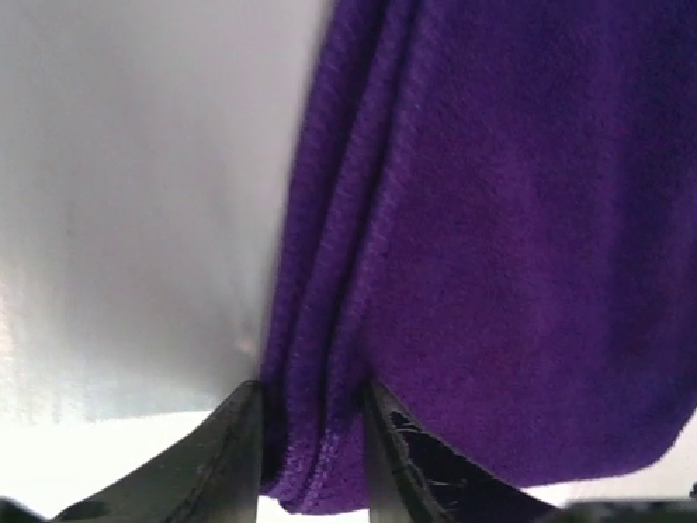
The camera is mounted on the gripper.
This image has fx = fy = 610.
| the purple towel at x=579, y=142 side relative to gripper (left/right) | right |
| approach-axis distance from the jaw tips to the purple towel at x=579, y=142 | 4.4 cm |
